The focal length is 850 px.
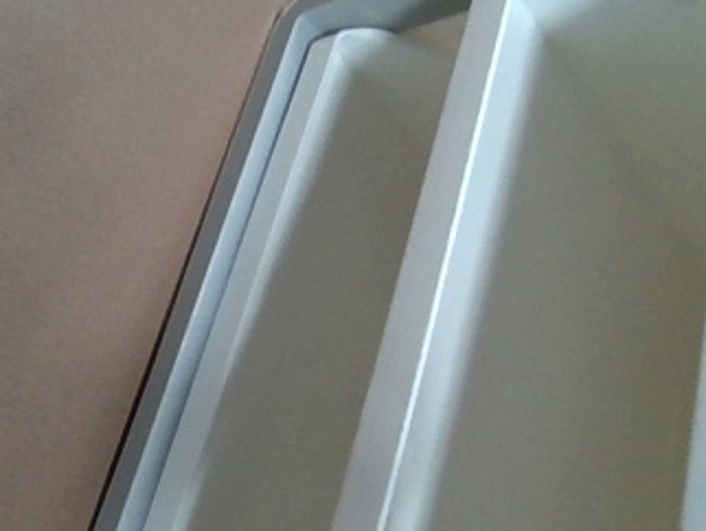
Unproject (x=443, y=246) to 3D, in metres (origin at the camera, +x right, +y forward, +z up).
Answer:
(0.019, 0.186, 0.004)

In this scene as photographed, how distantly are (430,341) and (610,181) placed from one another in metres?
0.098

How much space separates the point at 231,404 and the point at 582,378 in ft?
0.297

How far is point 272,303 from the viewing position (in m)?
0.231

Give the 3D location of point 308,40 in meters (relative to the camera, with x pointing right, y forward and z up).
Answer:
(-0.015, 0.277, 0.073)

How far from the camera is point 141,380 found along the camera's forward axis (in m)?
0.234

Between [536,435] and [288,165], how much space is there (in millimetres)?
105

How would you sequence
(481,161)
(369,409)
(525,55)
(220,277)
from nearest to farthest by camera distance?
1. (369,409)
2. (481,161)
3. (525,55)
4. (220,277)

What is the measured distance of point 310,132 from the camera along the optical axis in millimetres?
256

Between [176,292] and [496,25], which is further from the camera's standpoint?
[176,292]

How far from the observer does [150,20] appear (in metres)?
0.244

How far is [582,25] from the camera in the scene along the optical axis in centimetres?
22.9

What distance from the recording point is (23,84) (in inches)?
8.31

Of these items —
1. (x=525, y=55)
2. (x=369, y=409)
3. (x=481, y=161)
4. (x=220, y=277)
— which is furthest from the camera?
(x=220, y=277)

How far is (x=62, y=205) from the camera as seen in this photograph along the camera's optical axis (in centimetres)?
21.8

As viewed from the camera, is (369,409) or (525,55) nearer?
(369,409)

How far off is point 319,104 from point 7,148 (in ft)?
0.311

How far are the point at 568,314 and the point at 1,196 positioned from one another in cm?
14.6

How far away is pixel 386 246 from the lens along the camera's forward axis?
237 mm

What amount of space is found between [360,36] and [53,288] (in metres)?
0.121

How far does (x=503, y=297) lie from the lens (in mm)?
200

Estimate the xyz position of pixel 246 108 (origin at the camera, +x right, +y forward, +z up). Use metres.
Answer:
(-0.034, 0.270, 0.050)
